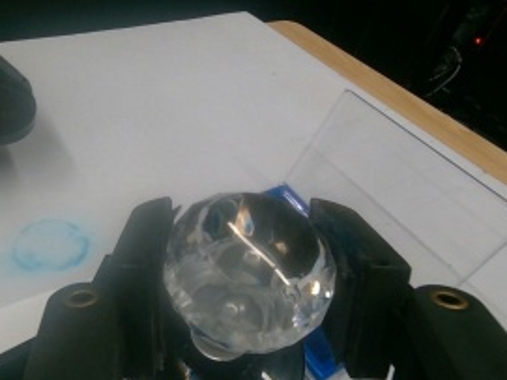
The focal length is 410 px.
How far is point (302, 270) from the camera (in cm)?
8.3
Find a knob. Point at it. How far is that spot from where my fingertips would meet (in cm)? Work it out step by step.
Where the fingertips would meet: at (239, 244), depth ~ 11.2 cm
Knob: at (247, 264), depth ~ 8.3 cm
Ahead = object depth - fingertip depth = 8.3 - 11.2 = -2.9 cm
Right of the fingertips ~ 0.0 cm
Down from the fingertips ~ 0.2 cm
Distance = sqrt(ahead**2 + right**2 + down**2) = sqrt((-2.9)**2 + 0.0**2 + 0.2**2) = 2.9 cm
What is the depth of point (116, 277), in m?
0.075
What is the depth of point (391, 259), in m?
0.077
